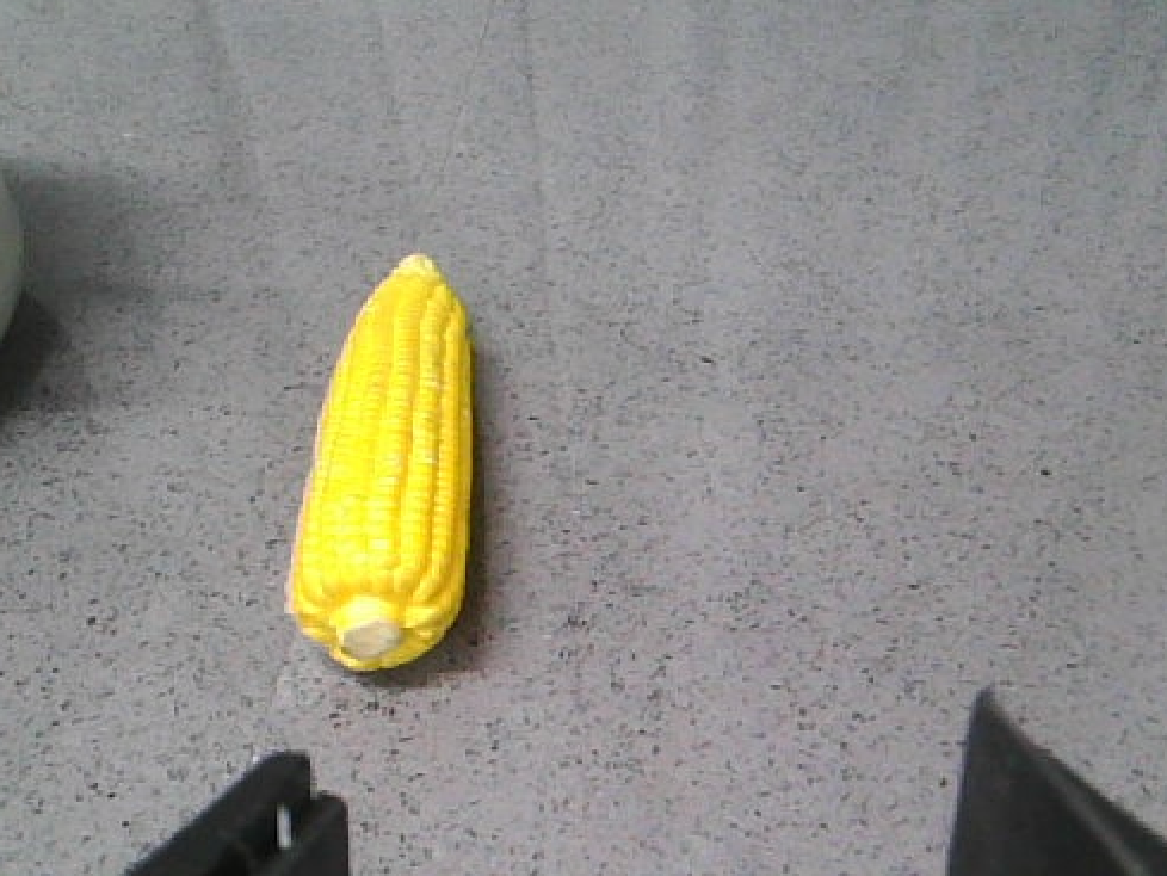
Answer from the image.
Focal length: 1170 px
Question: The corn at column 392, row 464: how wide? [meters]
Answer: The physical width of the corn at column 392, row 464 comes out to 0.047 m.

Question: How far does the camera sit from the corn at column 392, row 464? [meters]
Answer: Measured from the camera, the corn at column 392, row 464 is 0.334 m away.

